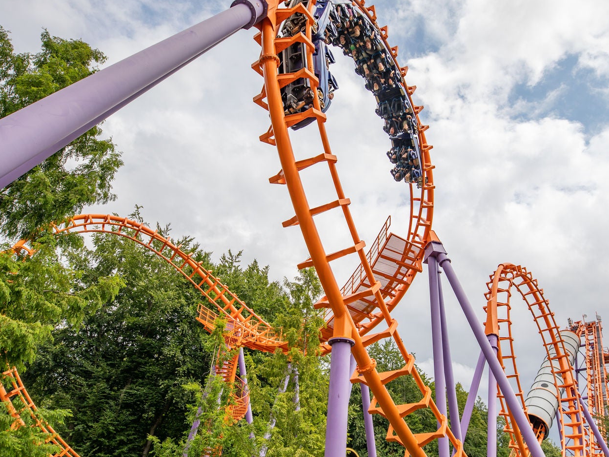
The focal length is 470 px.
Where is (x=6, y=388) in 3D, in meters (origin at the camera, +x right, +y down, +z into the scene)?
(-10.20, 5.58, 16.90)

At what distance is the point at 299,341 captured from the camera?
1314 centimetres

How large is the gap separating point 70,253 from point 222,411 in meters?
14.5

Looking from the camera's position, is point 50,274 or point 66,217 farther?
point 66,217

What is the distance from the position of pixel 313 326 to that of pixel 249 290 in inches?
690

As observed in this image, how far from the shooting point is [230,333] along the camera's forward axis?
15.9m

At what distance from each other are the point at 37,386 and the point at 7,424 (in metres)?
23.4

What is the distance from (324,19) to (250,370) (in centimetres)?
1147

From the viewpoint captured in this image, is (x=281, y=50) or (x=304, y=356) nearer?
(x=281, y=50)

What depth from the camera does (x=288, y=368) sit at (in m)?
12.9

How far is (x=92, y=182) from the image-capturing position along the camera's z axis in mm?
10588

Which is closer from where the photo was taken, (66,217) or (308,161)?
(308,161)

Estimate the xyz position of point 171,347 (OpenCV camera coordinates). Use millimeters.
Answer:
(-7505, 6855, 27250)

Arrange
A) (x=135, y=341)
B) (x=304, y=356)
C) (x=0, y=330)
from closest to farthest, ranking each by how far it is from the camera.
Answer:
(x=0, y=330) → (x=304, y=356) → (x=135, y=341)

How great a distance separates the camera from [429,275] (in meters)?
10.3

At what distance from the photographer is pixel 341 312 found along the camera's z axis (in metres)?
6.42

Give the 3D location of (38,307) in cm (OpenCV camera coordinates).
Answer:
(-473, 145, 882)

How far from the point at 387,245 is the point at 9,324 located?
7.00 metres

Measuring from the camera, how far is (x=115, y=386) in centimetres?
2867

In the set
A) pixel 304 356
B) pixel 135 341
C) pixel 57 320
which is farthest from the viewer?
pixel 135 341

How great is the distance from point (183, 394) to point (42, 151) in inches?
1040

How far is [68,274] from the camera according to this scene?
9.58m

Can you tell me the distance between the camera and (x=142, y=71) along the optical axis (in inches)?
104
